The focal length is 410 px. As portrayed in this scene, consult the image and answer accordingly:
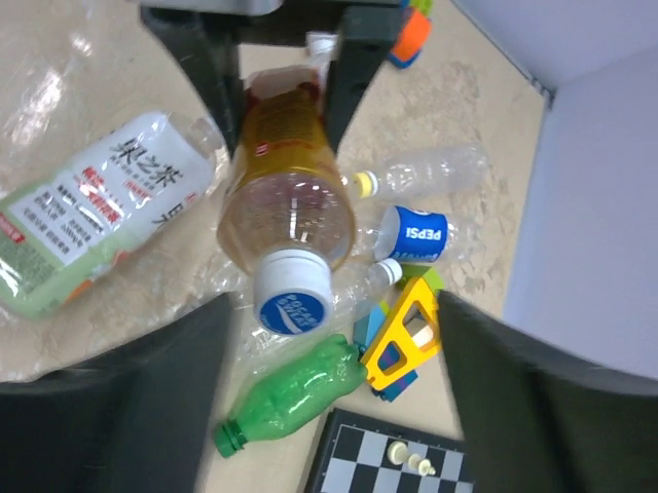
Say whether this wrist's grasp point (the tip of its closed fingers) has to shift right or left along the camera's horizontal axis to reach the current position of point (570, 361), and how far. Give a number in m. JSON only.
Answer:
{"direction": "right", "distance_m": 0.050}

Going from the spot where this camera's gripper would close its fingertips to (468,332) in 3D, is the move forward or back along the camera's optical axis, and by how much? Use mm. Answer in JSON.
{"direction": "back", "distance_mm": 42}

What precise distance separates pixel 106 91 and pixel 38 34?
0.06 m

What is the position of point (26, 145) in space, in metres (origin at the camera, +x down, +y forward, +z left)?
(-0.089, 0.329, 0.256)

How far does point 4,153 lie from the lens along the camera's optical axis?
1.054 feet

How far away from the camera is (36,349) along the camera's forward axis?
0.33 metres

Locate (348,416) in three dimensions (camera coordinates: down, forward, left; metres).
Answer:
(0.184, 0.453, -0.012)

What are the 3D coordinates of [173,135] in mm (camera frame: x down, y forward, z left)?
(-95, 323, 132)

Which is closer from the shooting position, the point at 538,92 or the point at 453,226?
the point at 453,226

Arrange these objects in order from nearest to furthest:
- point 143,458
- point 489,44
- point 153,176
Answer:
point 143,458 < point 153,176 < point 489,44

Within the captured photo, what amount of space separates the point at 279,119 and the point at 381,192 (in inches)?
11.35

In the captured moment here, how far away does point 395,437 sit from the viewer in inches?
19.10

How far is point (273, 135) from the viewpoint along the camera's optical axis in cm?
18.4

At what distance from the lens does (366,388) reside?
49.2 cm

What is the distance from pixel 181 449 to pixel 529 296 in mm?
651

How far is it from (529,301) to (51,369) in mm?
628

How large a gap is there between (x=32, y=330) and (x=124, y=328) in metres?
0.07

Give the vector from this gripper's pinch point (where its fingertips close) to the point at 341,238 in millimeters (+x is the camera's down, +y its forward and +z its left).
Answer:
(-24, 31, -3)

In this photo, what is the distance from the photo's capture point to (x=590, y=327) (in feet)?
1.84

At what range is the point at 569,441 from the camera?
6.1 centimetres

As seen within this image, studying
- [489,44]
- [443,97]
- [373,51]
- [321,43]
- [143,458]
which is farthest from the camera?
[489,44]

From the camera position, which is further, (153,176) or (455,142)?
(455,142)

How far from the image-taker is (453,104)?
60.8cm

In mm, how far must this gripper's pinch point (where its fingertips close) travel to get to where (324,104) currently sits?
108

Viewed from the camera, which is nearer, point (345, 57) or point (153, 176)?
point (345, 57)

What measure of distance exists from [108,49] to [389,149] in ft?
1.08

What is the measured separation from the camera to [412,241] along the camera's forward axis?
0.48 meters
